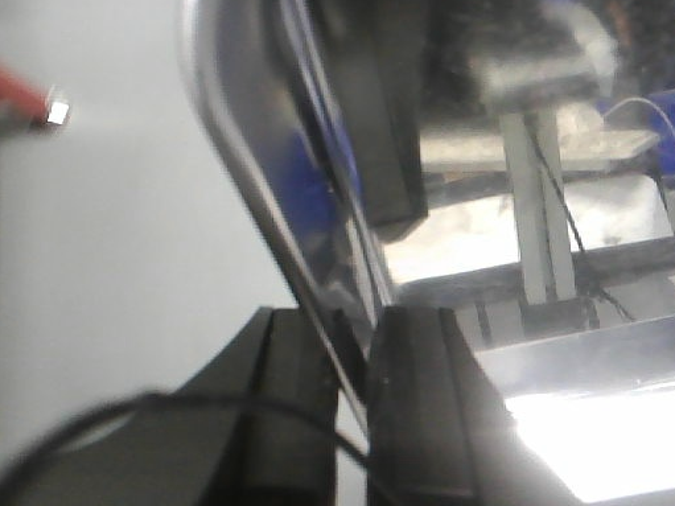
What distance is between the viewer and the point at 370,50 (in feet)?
0.65

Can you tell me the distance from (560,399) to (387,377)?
274 millimetres

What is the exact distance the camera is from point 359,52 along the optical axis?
194 mm

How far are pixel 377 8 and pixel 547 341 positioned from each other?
0.711ft

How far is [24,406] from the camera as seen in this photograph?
1284mm

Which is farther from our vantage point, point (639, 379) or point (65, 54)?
point (65, 54)

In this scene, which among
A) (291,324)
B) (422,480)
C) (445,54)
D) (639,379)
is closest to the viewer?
(422,480)

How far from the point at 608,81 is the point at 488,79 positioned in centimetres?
5.0

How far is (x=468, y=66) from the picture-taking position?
0.26 meters

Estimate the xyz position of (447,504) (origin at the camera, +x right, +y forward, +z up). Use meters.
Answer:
(0.013, 0.077, -0.029)

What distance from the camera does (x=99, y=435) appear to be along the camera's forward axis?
0.07 metres

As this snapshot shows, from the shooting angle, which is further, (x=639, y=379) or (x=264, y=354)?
(x=639, y=379)

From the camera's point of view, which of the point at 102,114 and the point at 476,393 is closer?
the point at 476,393

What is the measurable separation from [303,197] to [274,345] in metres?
0.04

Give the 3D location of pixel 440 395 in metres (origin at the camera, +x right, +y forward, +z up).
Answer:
(0.015, 0.095, -0.020)

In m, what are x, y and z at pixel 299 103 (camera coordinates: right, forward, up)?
(-0.009, 0.149, 0.035)

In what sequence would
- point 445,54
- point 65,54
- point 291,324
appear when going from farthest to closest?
point 65,54 > point 445,54 > point 291,324

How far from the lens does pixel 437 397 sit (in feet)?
0.31

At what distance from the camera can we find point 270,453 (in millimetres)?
88

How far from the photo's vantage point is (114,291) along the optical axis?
1.24 m

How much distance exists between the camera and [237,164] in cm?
11.8

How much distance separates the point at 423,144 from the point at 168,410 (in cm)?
20.1

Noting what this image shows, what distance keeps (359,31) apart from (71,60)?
1.02 metres
